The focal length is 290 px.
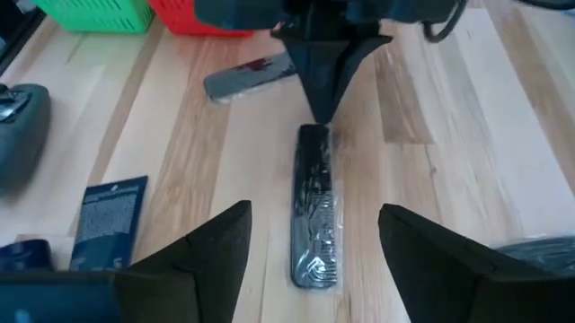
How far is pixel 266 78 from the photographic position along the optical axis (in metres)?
0.27

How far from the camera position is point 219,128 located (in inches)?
9.73

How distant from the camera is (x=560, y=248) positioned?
0.19 m

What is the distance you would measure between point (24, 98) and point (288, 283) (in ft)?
0.83

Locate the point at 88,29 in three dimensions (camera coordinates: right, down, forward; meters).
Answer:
(-0.210, -0.140, 0.305)

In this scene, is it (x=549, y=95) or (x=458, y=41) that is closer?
(x=549, y=95)

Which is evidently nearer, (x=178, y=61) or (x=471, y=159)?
(x=471, y=159)

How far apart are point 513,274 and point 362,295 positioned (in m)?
0.14

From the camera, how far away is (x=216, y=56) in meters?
0.29

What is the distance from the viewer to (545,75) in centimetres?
27.0

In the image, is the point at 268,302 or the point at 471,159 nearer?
the point at 268,302

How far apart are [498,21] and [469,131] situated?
6.40 inches

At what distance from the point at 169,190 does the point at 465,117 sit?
9.85 inches

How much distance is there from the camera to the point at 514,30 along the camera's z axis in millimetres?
302

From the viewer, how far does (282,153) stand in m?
0.23

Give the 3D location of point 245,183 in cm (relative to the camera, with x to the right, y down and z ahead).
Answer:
(-3.2, 1.6, 22.1)

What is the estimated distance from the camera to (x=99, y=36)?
0.31 metres
